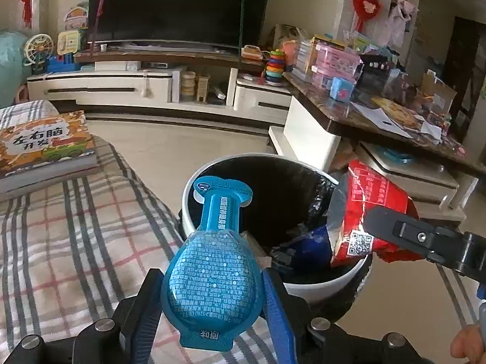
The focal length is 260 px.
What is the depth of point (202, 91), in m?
1.582
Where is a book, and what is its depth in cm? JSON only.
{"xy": [43, 149], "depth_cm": 29.8}
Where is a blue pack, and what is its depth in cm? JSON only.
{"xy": [212, 279], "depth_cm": 10.7}
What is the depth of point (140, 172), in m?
1.204
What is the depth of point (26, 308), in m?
0.163
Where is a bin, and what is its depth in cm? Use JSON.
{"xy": [329, 287], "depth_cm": 19.1}
